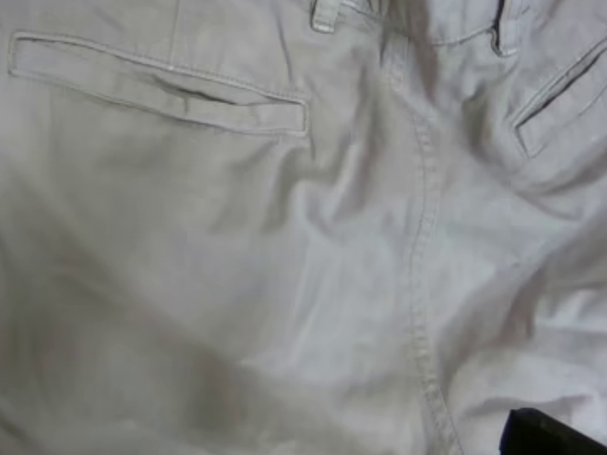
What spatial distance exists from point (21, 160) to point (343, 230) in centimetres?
16.3

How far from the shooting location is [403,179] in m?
0.296

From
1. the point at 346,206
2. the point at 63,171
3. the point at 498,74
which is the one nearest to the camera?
the point at 63,171

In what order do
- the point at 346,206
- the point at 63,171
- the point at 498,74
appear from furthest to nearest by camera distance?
1. the point at 498,74
2. the point at 346,206
3. the point at 63,171

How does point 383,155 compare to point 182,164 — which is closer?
point 182,164

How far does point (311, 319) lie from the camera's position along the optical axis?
0.932ft

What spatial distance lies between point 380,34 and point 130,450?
0.818 feet

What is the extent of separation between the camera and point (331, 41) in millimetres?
295

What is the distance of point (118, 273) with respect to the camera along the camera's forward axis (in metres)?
0.259

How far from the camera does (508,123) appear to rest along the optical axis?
30.7 cm

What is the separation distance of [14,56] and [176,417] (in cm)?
19.1

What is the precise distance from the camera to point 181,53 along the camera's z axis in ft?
0.893

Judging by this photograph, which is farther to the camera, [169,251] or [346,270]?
[346,270]

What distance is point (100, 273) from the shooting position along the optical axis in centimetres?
25.7

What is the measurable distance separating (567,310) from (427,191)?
0.097m

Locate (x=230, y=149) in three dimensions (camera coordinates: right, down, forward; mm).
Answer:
(-38, -40, 278)

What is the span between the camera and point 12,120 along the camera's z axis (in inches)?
9.77

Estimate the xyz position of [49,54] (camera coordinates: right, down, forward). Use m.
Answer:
(-0.123, -0.084, 0.253)

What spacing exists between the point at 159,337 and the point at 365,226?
0.391 ft

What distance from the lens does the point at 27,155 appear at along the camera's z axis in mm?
250

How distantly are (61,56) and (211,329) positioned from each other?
0.152 metres

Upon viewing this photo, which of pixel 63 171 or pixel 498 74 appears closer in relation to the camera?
pixel 63 171

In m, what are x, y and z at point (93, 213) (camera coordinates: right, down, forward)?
(-0.102, -0.007, 0.257)
